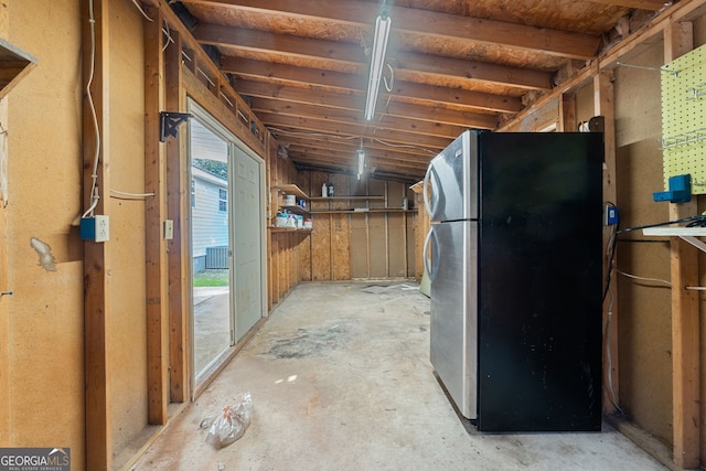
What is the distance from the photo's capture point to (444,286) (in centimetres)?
215

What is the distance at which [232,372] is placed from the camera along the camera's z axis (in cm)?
261

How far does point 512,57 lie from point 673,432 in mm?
2736

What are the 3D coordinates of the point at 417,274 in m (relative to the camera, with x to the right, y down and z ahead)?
(1.64, 0.98, 7.18)

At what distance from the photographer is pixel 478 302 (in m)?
1.80

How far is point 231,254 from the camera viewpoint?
3049mm

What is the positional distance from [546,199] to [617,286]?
83 cm

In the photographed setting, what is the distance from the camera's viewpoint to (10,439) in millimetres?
1054

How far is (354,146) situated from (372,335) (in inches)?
129

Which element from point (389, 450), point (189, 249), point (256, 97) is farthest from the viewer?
point (256, 97)

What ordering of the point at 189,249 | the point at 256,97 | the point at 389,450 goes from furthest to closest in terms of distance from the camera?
the point at 256,97 → the point at 189,249 → the point at 389,450

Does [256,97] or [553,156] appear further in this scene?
[256,97]

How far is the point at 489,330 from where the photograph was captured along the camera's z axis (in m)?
1.79

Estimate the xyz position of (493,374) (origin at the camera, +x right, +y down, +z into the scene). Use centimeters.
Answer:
(89, 88, 179)

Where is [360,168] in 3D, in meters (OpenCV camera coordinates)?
(0.13, -1.22, 5.11)

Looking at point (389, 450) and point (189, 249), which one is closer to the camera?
point (389, 450)

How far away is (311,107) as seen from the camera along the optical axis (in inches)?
148

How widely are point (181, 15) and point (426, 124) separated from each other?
9.50 feet

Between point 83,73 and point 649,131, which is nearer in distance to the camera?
point 83,73

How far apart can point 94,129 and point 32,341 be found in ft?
3.19

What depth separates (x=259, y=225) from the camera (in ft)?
13.2

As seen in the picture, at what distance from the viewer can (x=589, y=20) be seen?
74.5 inches

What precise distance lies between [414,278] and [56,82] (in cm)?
707
